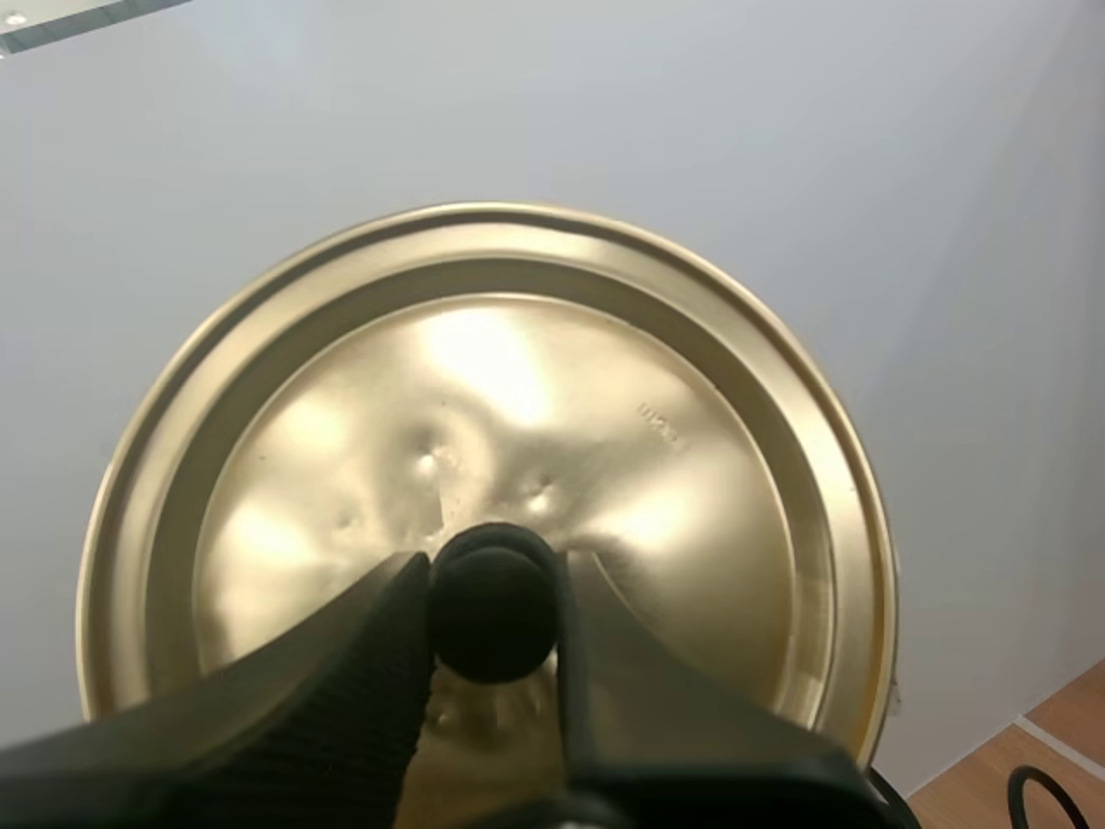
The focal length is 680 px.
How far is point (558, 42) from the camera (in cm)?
41.7
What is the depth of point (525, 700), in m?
0.136
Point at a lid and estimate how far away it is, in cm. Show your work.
Pixel: (446, 370)
Edge pixels: (117, 449), (877, 495)
Span in pixels = √((877 − 117)² + (495 − 449)²) = 761 px
Real span ≈ 15.8 cm
Distance = focal length × real span ÷ span in pixels = 680 × 15.8 ÷ 761 = 14.1 cm
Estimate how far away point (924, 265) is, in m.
0.527
